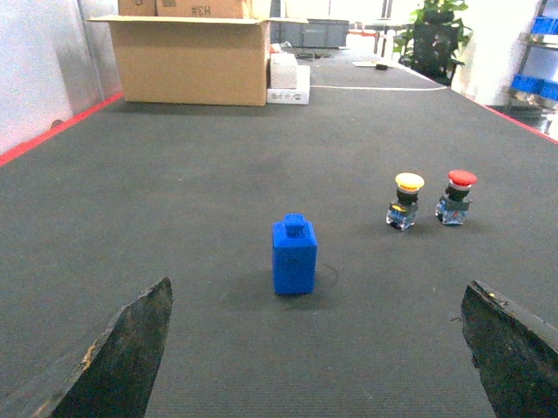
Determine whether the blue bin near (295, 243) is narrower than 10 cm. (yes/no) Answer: yes
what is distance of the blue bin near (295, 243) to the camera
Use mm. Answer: Estimated at 370 mm.
